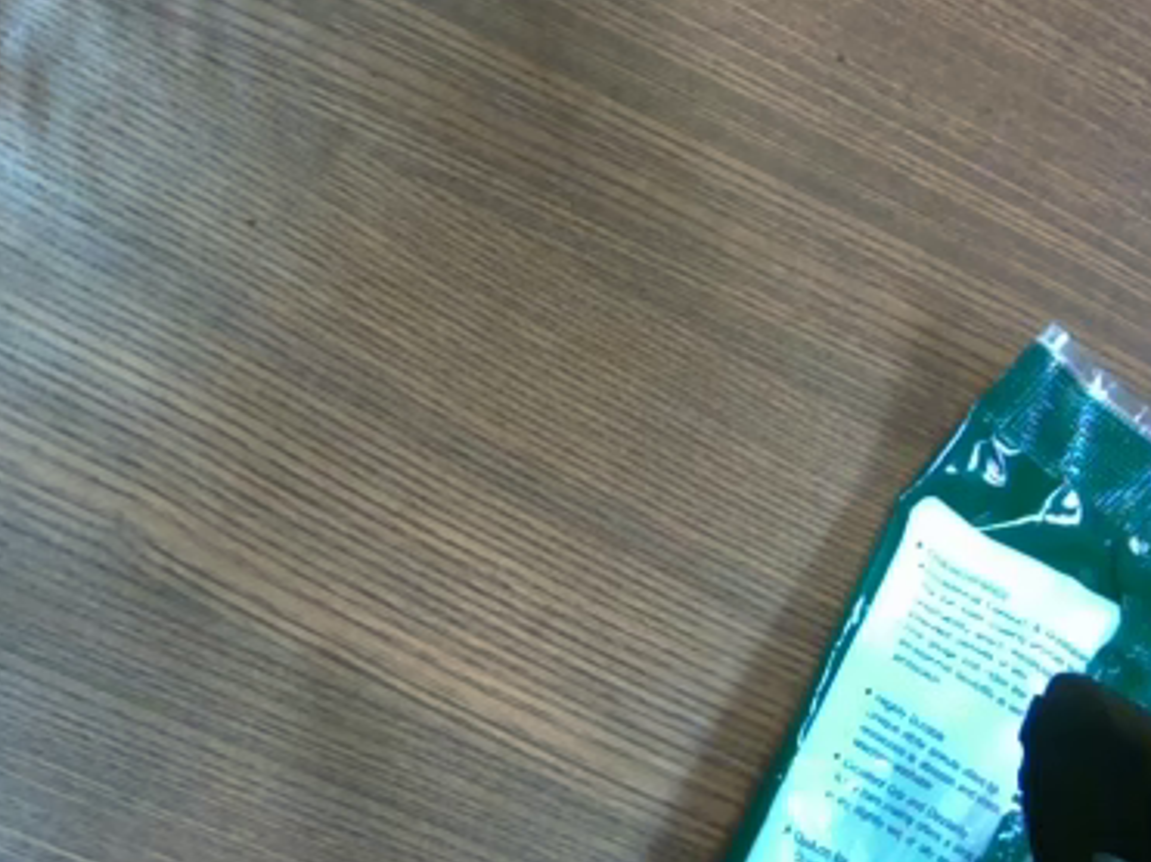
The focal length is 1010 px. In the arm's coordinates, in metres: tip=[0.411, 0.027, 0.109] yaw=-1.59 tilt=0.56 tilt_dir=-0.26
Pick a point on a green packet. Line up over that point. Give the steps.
Green packet: at (1087, 553)
Spot straight below the gripper: (411, 589)
Error right in the image ≈ 0.153 m
Error up in the image ≈ 0.007 m
Image right, in the arm's axes = (cos(yaw), sin(yaw)) = (cos(-1.59), sin(-1.59)) = (-0.019, -1.000)
Image up, in the arm's axes = (-sin(yaw), cos(yaw)) = (1.000, -0.019)
Move = error right × image right + error up × image up = 0.153 × (-0.019, -1.000) + 0.007 × (1.000, -0.019) = (0.004, -0.153) m
Target = tip + move = (0.411, 0.027) + (0.004, -0.153) = (0.415, -0.126) m
Distance to move = √(0.004² + (-0.153)²) = 0.153 m
Lined up to begin with (within 0.02 m)? 0.153 ≥ 0.02, so no
